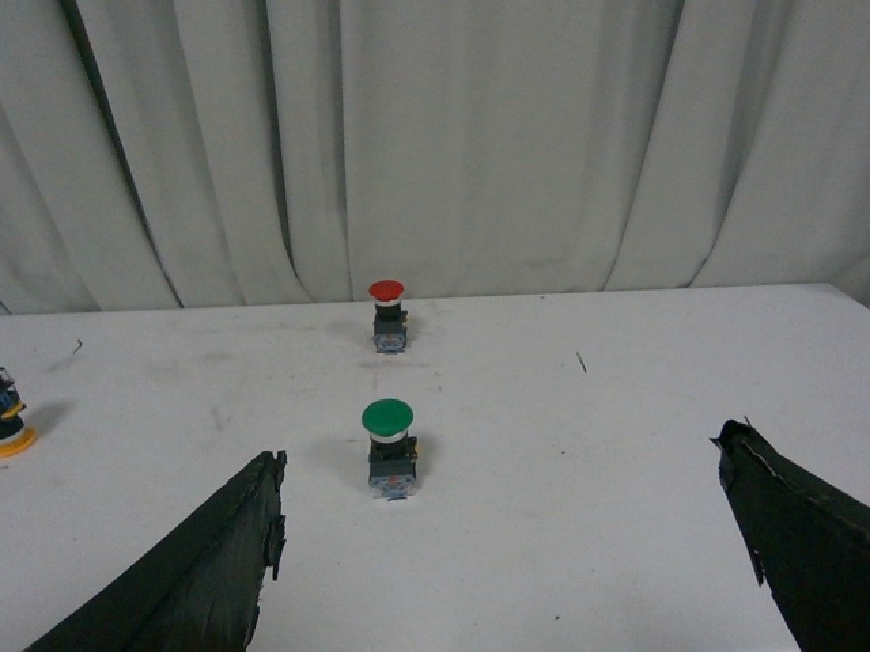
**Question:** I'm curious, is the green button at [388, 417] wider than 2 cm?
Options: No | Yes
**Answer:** Yes

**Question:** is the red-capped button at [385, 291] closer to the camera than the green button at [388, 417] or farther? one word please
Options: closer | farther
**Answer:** farther

